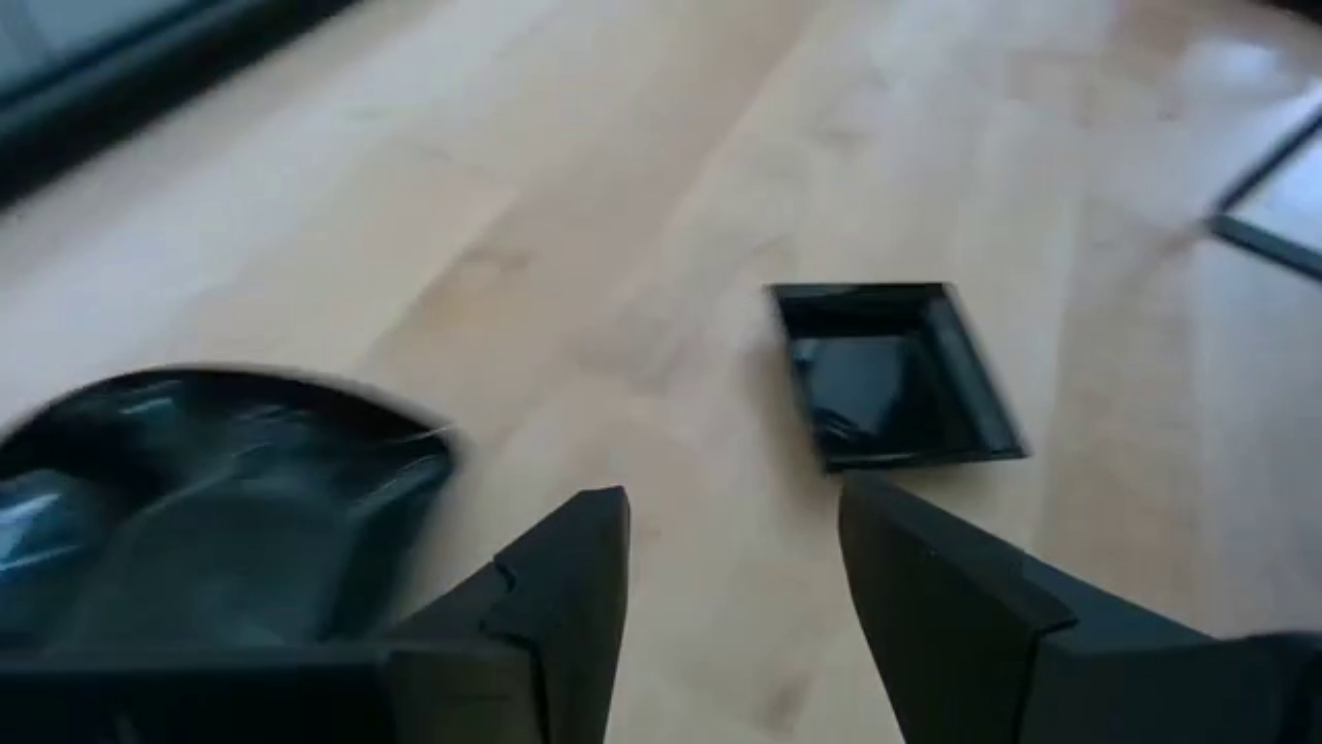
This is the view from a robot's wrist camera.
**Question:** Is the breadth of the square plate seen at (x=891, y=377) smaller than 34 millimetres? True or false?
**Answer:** false

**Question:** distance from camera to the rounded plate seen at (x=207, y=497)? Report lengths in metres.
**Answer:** 0.143 metres

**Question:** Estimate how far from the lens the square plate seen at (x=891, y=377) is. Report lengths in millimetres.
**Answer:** 199 millimetres

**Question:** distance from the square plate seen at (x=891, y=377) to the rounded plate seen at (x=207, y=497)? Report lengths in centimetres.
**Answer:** 17.7 centimetres

